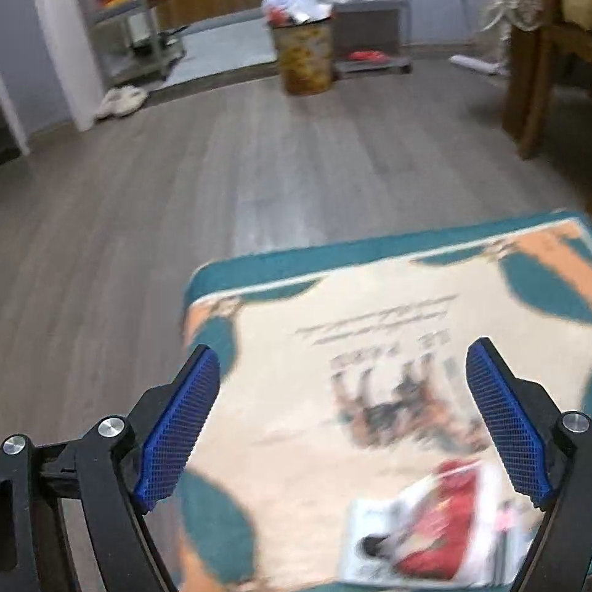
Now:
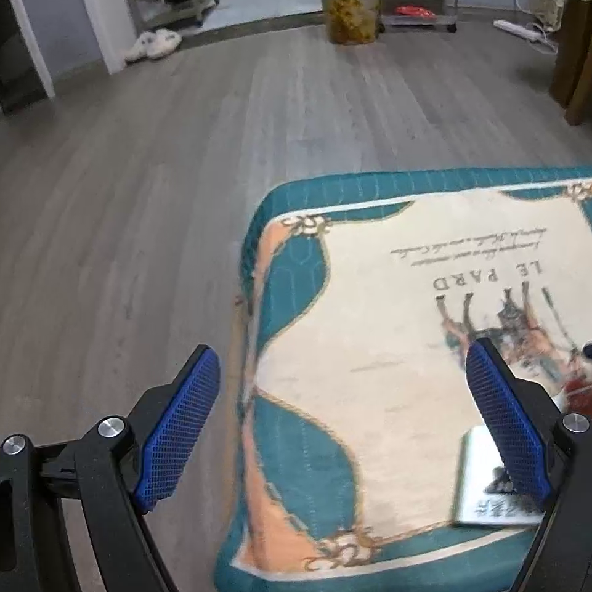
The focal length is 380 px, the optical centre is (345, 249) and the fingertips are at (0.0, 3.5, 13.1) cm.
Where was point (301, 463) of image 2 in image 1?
[210, 521]
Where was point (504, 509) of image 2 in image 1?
[385, 572]
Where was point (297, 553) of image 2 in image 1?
out of view
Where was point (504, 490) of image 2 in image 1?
[385, 555]
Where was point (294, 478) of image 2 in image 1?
[204, 533]
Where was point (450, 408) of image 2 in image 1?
[338, 479]
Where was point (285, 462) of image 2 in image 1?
[197, 519]
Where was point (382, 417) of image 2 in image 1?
[278, 485]
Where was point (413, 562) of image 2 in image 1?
out of view
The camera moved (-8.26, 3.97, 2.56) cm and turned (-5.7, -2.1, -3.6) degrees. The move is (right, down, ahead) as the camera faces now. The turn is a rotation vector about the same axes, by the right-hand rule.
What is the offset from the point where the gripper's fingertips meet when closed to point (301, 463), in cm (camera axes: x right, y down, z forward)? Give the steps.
Match in image 1: (210, 521)
Lens distortion: too large to triangulate
Depth: about 23.6 cm
Right of the camera: about -3.1 cm
Down from the camera: about 15.1 cm
From the fingertips = (right, down, depth) - fingertips = (-3.1, 15.1, 23.6) - (0.0, 3.5, 13.1) = (-3.1, 11.6, 10.5) cm
If I closed now, would that point be between the fingertips? no
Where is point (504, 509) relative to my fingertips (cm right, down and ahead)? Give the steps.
Match in image 1: (385, 572)
Lens distortion: too large to triangulate
Depth: about 19.0 cm
Right of the camera: about 10.5 cm
Down from the camera: about 17.1 cm
From the fingertips = (right, down, depth) - fingertips = (10.5, 17.1, 19.0) - (0.0, 3.5, 13.1) = (10.5, 13.6, 5.9) cm
If I closed now, would that point be between the fingertips? no
